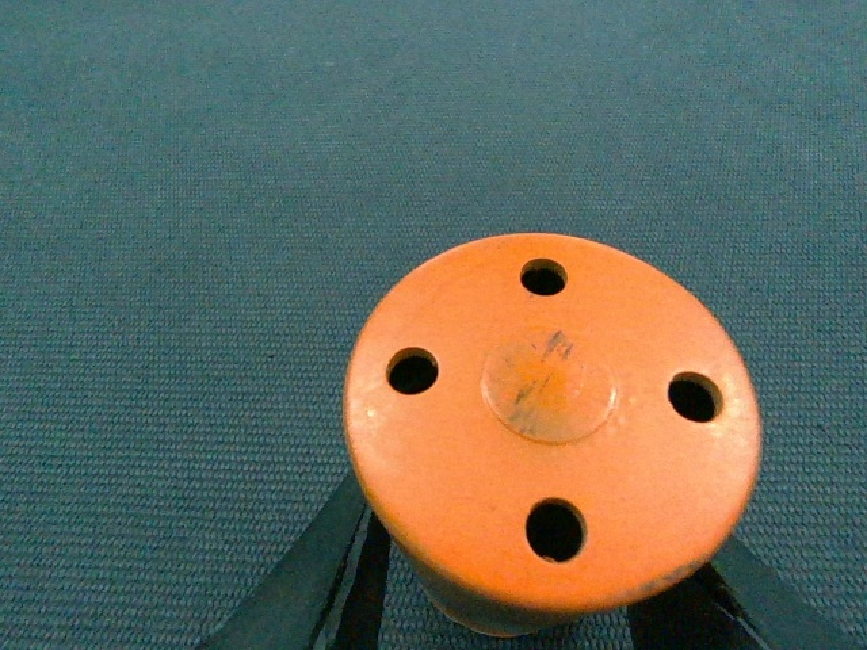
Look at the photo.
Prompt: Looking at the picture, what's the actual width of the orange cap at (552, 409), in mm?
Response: Maybe 48 millimeters.

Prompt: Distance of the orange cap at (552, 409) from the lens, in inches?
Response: Close to 2.5 inches.

